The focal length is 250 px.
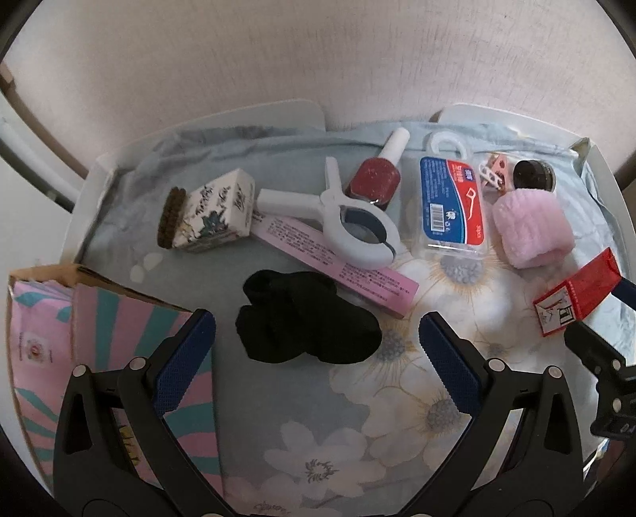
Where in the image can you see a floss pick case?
(451, 205)

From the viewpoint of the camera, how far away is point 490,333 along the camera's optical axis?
13.0cm

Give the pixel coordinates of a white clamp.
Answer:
[350, 223]

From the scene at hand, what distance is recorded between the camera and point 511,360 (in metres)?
0.120

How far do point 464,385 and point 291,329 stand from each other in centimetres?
8.6

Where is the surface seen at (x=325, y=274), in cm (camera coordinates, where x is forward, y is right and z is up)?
(15.0, 0.5, -0.8)

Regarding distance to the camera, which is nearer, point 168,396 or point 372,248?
point 168,396

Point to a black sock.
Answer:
(306, 318)

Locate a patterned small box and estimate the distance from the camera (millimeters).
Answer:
(219,211), 145 millimeters

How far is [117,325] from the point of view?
0.272 ft

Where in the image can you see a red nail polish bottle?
[374, 179]

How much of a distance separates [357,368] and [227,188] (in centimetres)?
13.9

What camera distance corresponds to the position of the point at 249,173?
7.13 inches

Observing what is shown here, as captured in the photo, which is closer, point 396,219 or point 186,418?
point 186,418

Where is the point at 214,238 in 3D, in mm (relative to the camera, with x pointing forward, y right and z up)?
(154, -69, 15)

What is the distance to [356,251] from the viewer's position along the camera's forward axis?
0.455 ft

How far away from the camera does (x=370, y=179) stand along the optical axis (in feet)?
0.510

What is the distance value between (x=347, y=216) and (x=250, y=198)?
0.068 metres

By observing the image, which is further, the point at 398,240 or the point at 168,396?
the point at 398,240

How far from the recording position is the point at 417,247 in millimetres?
154

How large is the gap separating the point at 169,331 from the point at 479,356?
5.80 inches

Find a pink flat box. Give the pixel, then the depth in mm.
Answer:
(338,267), 151 mm

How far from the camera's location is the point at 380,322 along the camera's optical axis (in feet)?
0.472
